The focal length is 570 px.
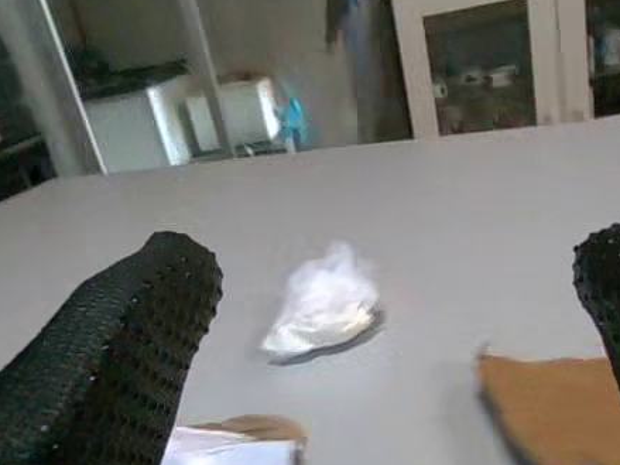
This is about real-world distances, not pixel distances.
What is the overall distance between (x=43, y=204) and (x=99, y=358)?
0.81m

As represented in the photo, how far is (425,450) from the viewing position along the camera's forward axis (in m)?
0.22

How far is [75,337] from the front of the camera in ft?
0.23

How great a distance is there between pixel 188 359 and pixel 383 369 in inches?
7.73

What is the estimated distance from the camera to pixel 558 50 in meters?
1.10

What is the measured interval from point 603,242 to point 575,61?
46.43 inches

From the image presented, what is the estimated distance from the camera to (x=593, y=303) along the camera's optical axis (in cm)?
9.5

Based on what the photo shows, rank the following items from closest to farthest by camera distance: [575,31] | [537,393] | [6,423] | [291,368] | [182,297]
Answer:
[6,423] → [182,297] → [537,393] → [291,368] → [575,31]

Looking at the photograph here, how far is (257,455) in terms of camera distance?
0.23 metres

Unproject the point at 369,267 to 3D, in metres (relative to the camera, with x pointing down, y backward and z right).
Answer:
(0.023, -0.372, 0.040)

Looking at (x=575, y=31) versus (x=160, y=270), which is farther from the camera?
(x=575, y=31)

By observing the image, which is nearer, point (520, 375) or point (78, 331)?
point (78, 331)

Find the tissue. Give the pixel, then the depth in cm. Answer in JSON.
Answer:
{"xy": [322, 304], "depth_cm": 29.4}

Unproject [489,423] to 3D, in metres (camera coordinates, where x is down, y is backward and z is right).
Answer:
(0.076, -0.223, 0.072)

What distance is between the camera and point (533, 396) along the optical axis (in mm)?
222

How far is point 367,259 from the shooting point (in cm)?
38.3

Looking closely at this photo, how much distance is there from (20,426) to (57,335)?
1.3 cm

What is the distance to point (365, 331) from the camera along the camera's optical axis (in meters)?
0.31
